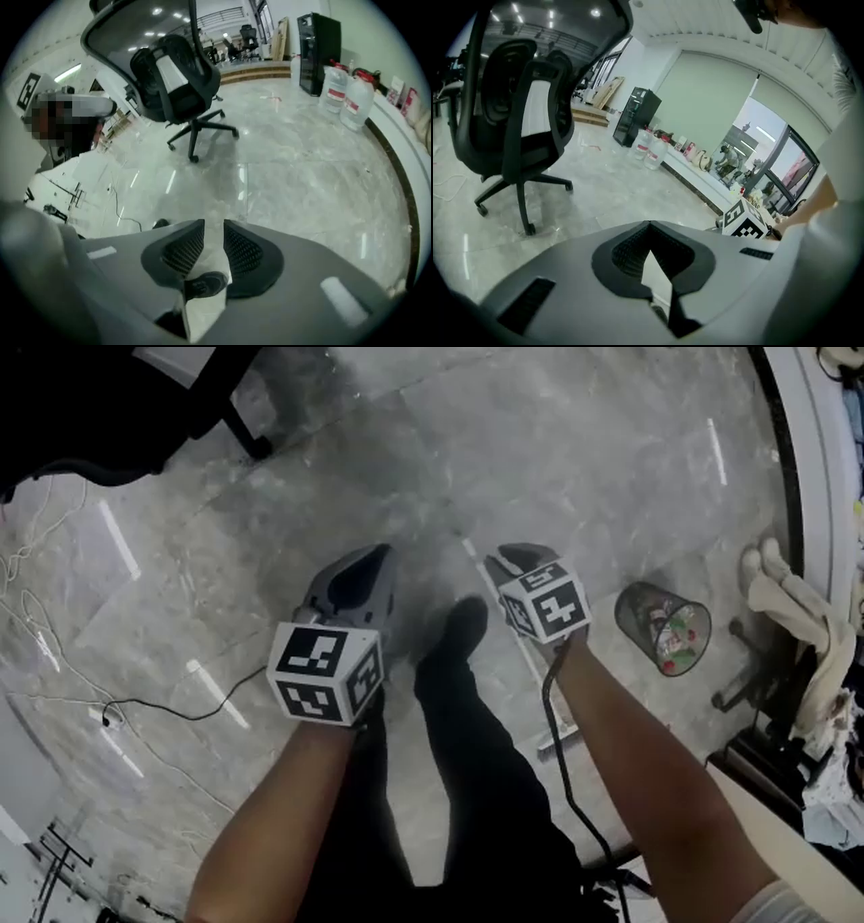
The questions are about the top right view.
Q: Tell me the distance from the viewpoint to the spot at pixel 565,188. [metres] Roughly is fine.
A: About 0.62 metres.
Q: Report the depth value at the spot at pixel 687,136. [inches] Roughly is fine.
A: About 70 inches.
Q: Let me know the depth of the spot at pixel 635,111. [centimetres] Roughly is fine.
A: About 151 centimetres.
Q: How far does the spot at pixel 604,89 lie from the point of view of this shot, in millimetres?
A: About 2469 millimetres.
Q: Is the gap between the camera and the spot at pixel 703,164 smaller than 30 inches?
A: Nope.
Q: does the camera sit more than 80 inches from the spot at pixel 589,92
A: Yep.
